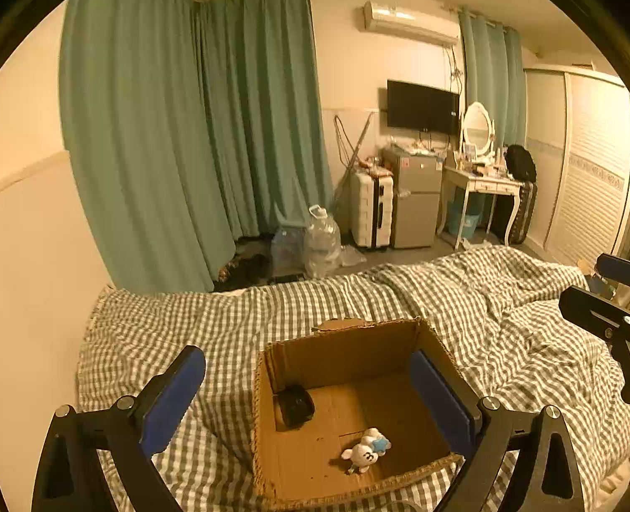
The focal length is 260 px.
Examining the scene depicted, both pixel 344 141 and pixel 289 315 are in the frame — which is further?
pixel 344 141

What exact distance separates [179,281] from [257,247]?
1024 mm

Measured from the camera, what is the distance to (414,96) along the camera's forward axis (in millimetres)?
1788

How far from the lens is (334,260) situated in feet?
6.096

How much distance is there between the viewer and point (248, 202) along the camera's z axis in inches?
89.04

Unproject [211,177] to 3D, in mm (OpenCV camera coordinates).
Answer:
(-835, -650, 1921)

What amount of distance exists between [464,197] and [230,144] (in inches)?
80.00

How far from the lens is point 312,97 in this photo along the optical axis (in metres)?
1.816

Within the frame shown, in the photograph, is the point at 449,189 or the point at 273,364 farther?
the point at 449,189

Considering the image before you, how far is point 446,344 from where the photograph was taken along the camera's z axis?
0.475 meters

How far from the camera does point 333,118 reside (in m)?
1.946

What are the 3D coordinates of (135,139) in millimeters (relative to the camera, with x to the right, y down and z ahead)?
(-783, -539, 847)

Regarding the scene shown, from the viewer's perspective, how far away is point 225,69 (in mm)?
1667

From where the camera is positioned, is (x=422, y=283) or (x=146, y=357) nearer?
(x=146, y=357)

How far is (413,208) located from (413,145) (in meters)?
0.623

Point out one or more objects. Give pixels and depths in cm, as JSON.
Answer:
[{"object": "small fridge", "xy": [416, 199], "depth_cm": 191.1}, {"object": "cardboard box", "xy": [351, 413], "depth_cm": 38.5}, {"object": "suitcase", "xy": [372, 210], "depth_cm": 190.0}, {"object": "bed", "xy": [276, 316], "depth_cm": 56.3}, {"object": "small white plush toy", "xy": [366, 450], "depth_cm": 29.0}]

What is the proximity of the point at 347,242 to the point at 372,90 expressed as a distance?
1.369m

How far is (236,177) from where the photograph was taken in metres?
2.137
